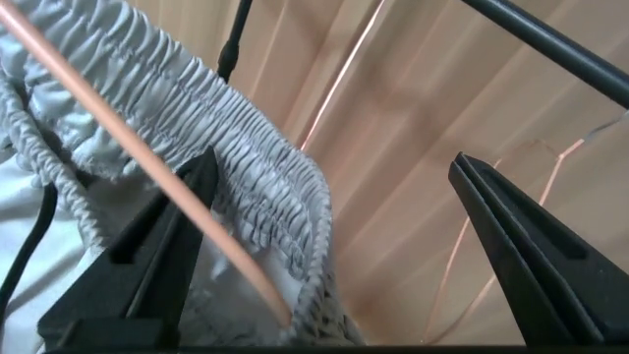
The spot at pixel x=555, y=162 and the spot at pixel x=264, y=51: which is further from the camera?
spot at pixel x=264, y=51
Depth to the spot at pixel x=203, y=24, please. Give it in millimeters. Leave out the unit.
888
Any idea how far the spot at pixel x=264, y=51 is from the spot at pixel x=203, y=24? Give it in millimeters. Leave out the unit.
225
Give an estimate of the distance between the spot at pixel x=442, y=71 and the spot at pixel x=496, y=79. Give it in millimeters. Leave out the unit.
94
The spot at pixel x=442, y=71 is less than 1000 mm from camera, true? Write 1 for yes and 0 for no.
1
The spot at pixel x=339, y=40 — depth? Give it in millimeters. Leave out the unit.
695
